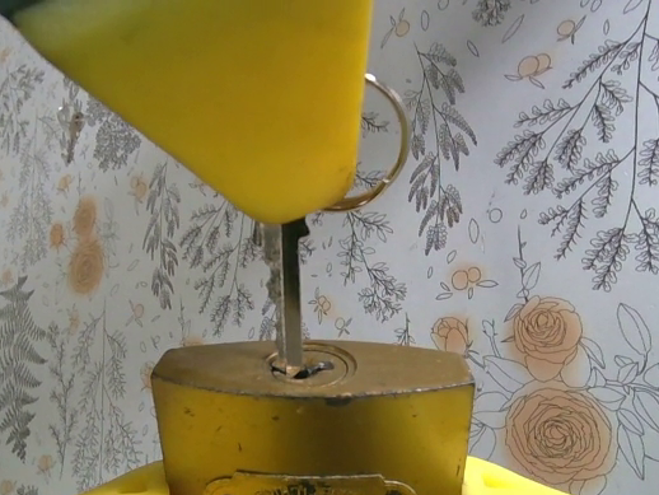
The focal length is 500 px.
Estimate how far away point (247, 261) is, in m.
0.295
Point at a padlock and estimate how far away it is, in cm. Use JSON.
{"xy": [312, 446], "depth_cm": 7.0}
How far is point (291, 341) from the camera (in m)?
0.076
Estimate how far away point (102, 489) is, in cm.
8.0
